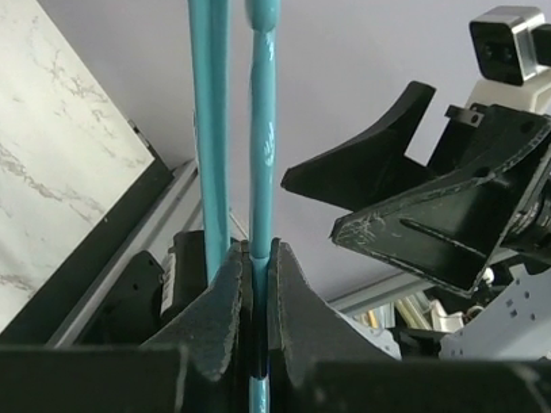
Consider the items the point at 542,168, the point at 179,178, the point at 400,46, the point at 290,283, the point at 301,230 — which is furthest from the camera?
the point at 301,230

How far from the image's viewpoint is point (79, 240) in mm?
480

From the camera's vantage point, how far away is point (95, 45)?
0.62 m

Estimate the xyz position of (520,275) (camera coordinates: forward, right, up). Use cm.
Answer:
(45.6, 20.9, -5.9)

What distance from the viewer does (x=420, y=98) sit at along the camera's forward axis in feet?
1.17

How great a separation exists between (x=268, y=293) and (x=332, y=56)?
551 mm

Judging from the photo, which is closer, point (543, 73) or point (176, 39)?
point (543, 73)

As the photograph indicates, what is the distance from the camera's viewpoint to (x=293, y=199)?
0.72 metres

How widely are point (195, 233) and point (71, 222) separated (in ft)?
0.47

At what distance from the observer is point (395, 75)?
62.3 cm

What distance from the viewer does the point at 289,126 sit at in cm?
67.6

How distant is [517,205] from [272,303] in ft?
0.69

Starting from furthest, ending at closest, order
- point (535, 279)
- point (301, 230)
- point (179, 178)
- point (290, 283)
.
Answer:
1. point (301, 230)
2. point (179, 178)
3. point (535, 279)
4. point (290, 283)

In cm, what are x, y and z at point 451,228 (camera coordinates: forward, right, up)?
(27.5, 9.1, -1.1)

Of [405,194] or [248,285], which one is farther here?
[405,194]

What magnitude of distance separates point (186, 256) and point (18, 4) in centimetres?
35.0

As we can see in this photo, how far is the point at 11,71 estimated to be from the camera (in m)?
0.49

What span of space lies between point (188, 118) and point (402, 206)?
1.518 ft

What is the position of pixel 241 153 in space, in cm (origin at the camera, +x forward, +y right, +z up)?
(70.8, -4.5, 7.1)

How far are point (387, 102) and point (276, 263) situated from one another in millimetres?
552

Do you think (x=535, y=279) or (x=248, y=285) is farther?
(x=535, y=279)

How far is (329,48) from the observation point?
0.61 metres

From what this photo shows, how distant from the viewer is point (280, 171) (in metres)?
0.71
